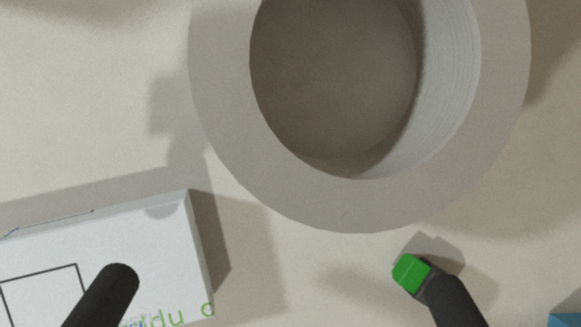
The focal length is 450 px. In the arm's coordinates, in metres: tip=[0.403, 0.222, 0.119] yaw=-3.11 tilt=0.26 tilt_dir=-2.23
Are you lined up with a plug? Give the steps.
Plug: pixel (415, 274)
Going straight down, the gripper lands at: (262, 230)
Offset right in the picture ≈ 0.066 m
Offset up in the picture ≈ -0.016 m
Picture right, in the arm's axes = (cos(yaw), sin(yaw)) = (cos(-3.11), sin(-3.11)) = (-1.000, -0.032)
Picture up, in the arm's axes = (-sin(yaw), cos(yaw)) = (0.032, -1.000)
Move = offset right * picture right + offset up * picture up = 0.066 * (-1.000, -0.032) + (-0.016) * (0.032, -1.000) = (-0.067, 0.014) m
Goal = tip + move = (0.403, 0.222) + (-0.067, 0.014) = (0.336, 0.236) m
Length of the move = sqrt((-0.067)^2 + 0.014^2) = 0.068 m
Lined up (within 0.02 m)? 0.068 >= 0.02, so no
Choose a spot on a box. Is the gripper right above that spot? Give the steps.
Box: pixel (96, 240)
Going straight down, the gripper lands at: (262, 230)
Offset right in the picture ≈ -0.062 m
Offset up in the picture ≈ 0.004 m
Picture right, in the arm's axes = (cos(yaw), sin(yaw)) = (cos(-3.11), sin(-3.11)) = (-1.000, -0.032)
Picture up, in the arm's axes = (-sin(yaw), cos(yaw)) = (0.032, -1.000)
Move = offset right * picture right + offset up * picture up = -0.062 * (-1.000, -0.032) + 0.004 * (0.032, -1.000) = (0.062, -0.002) m
Goal = tip + move = (0.403, 0.222) + (0.062, -0.002) = (0.465, 0.220) m
Length of the move = sqrt(0.062^2 + (-0.002)^2) = 0.062 m
Lined up (within 0.02 m)? 0.062 >= 0.02, so no
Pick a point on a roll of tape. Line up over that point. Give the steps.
Roll of tape: pixel (413, 156)
Going straight down, the gripper lands at: (262, 230)
Offset right in the picture ≈ 0.049 m
Offset up in the picture ≈ 0.038 m
Picture right, in the arm's axes = (cos(yaw), sin(yaw)) = (cos(-3.11), sin(-3.11)) = (-1.000, -0.032)
Picture up, in the arm's axes = (-sin(yaw), cos(yaw)) = (0.032, -1.000)
Move = offset right * picture right + offset up * picture up = 0.049 * (-1.000, -0.032) + 0.038 * (0.032, -1.000) = (-0.048, -0.040) m
Goal = tip + move = (0.403, 0.222) + (-0.048, -0.040) = (0.355, 0.182) m
Length of the move = sqrt((-0.048)^2 + (-0.040)^2) = 0.062 m
Already lined up (within 0.02 m)? 0.062 >= 0.02, so no
